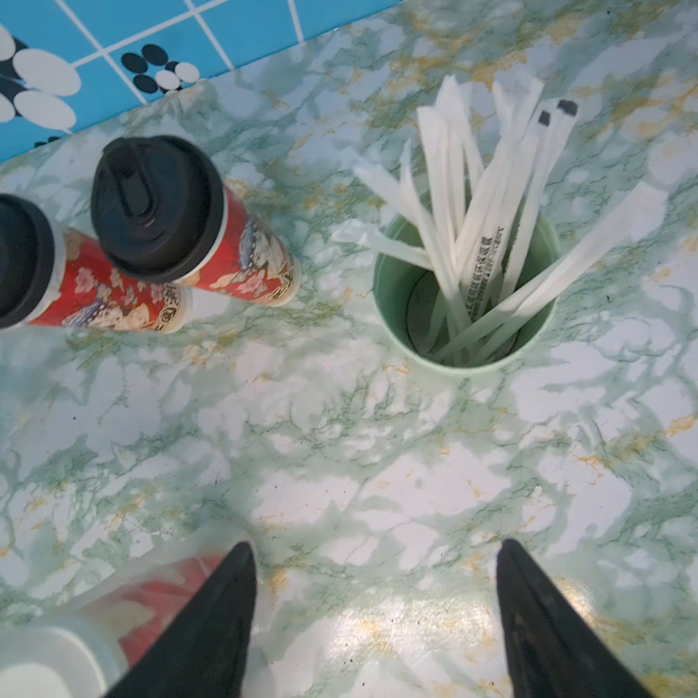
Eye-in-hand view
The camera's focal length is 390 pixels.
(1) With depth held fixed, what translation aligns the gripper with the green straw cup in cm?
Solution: right: 1.3 and up: 1.2
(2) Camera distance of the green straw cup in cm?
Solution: 25.0
